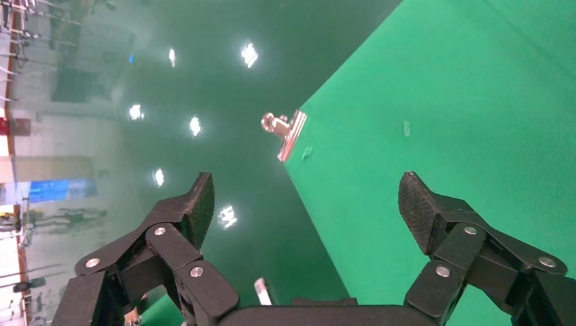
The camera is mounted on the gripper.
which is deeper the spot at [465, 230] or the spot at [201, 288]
the spot at [465, 230]

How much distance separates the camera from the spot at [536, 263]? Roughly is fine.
9 cm

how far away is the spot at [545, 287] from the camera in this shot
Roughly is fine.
8 cm

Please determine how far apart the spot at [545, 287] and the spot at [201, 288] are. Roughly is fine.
9 cm

